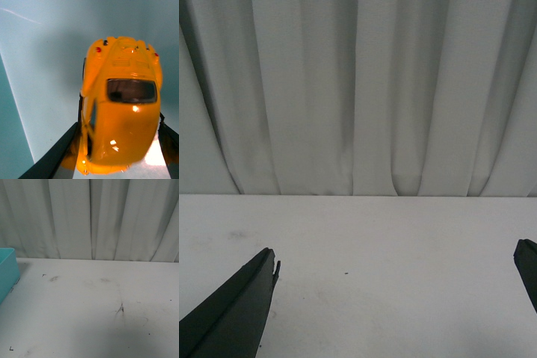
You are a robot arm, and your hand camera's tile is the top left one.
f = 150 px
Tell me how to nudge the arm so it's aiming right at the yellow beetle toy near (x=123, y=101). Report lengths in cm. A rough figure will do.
0 right, 3 up
